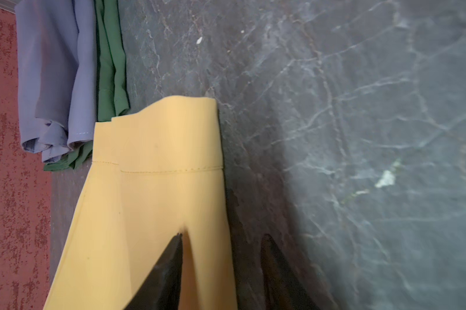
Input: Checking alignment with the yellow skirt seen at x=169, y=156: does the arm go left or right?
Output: left
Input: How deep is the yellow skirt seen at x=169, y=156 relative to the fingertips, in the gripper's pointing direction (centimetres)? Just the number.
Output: 3.2
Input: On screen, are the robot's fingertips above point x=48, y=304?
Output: yes
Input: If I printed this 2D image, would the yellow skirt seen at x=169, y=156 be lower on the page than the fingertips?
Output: no
